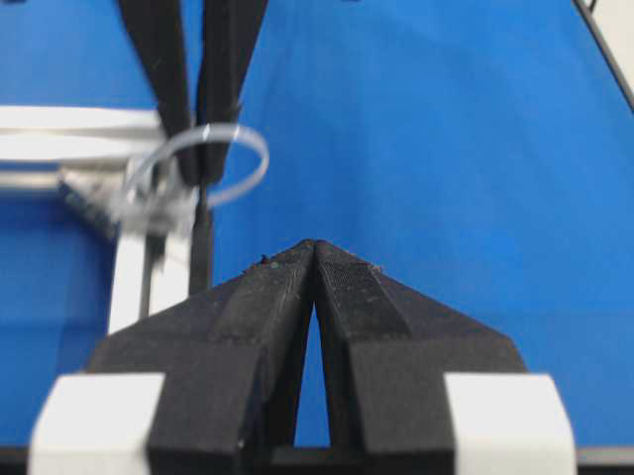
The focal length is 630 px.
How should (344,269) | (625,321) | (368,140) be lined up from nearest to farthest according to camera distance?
(344,269), (625,321), (368,140)

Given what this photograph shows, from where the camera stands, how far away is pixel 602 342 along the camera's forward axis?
0.920 ft

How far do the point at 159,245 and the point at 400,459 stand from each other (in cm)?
20.4

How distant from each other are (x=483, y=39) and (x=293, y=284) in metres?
0.354

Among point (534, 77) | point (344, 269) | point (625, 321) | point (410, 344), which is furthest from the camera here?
point (534, 77)

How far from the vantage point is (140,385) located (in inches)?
2.64

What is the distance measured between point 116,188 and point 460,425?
0.228m

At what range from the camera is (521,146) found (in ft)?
1.167

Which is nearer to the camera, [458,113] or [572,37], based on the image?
[458,113]

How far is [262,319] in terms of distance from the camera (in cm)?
8.7

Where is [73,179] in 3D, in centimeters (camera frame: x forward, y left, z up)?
(26.6, 9.8, 2.3)

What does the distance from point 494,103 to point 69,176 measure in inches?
9.66

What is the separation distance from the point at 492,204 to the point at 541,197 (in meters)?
0.029

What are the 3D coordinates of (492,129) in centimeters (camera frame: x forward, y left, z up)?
(36.2, -10.7, 6.0)

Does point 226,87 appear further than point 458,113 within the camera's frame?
No

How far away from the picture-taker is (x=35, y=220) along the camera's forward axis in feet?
0.923

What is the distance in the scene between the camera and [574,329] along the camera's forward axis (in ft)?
0.929

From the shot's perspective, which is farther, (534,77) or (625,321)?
(534,77)

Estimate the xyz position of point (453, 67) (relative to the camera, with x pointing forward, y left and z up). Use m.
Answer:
(0.393, -0.092, 0.103)

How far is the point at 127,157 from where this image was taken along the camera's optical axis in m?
0.272

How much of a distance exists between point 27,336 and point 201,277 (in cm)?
9.0

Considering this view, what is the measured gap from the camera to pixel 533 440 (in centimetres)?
6.1

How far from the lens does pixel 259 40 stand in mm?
384
